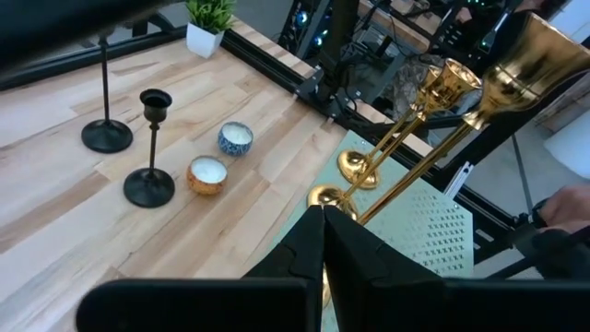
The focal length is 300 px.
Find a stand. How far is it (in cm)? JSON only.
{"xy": [107, 135], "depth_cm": 47.1}
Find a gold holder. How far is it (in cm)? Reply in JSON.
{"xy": [544, 59], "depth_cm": 11.1}
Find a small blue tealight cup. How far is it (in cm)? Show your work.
Pixel: (234, 136)
Opposite edges: (219, 131), (250, 146)
Size in the image = √((250 − 219)² + (146 − 131)²) = 34 px
Actual size ≈ 6.2 cm
Depth = focal length × actual size ÷ size in the image = 300 × 6.2 ÷ 34 = 54.7 cm
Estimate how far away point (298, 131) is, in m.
0.71
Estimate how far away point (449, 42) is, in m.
2.02
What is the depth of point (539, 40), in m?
0.11
